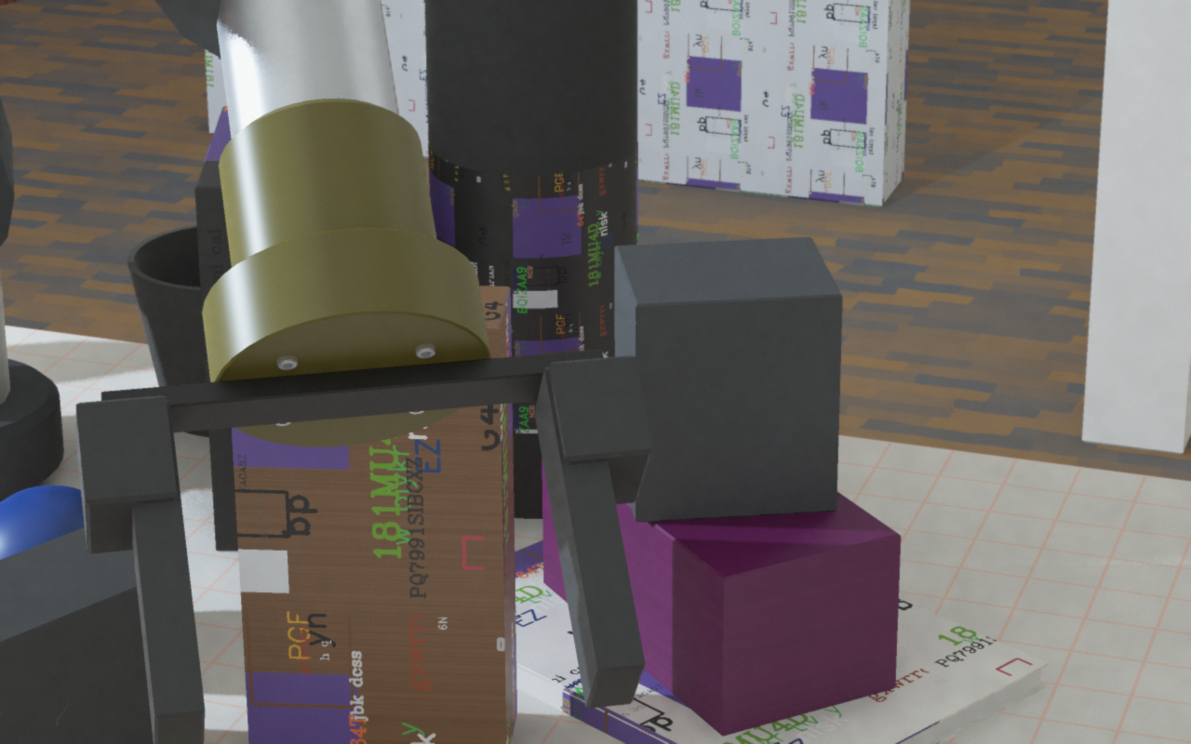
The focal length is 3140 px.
(1) What's the range from the camera to the box near (733,375)?
Solution: The depth is 1.14 meters.
(2) Do you think point (468,456) or point (1056,222) is closer to the camera?
Solution: Point (468,456), by the look of it.
(3) dist the box near (733,375) to point (1056,222)?
Solution: It comes to 2.63 meters.
(4) Does the camera see point (635,354) at a greater distance than point (244,142)? Yes or no?
Solution: Yes.
(5) How far is point (432,164) from where the picture was taken?
Solution: Roughly 1.31 meters from the viewpoint.
